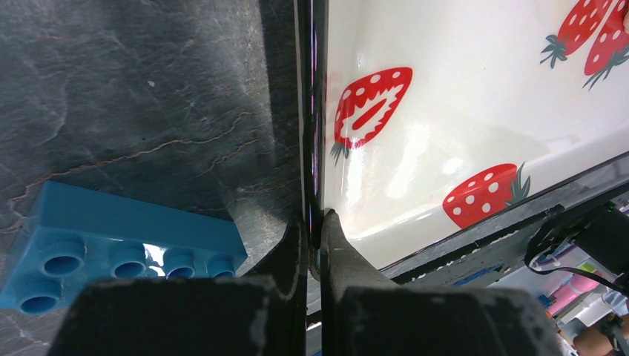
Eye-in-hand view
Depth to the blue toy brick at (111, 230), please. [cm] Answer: 9.0 cm
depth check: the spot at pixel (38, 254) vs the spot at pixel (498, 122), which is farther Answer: the spot at pixel (498, 122)
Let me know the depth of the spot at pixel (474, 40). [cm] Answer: 12.7 cm
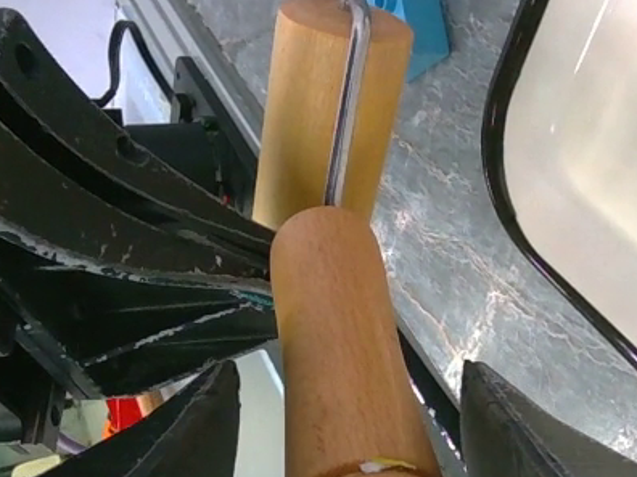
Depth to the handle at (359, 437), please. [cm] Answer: 11.8 cm
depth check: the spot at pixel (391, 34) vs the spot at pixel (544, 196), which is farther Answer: the spot at pixel (544, 196)
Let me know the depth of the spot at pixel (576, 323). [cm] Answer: 23.2 cm
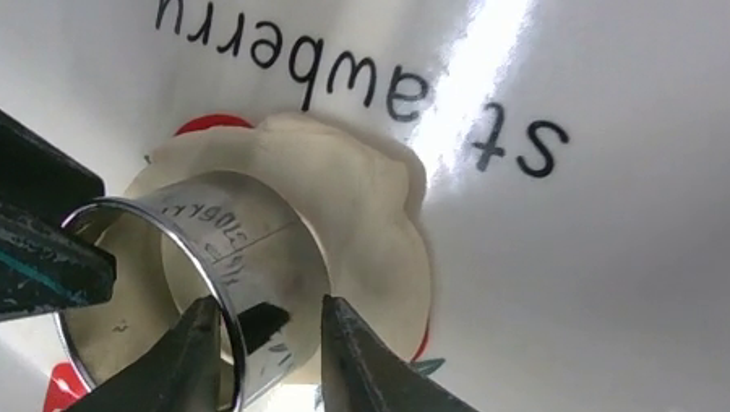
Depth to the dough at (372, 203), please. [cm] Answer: 15.5 cm
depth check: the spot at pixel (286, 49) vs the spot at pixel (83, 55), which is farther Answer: the spot at pixel (83, 55)
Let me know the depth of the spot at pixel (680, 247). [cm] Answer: 13.1 cm
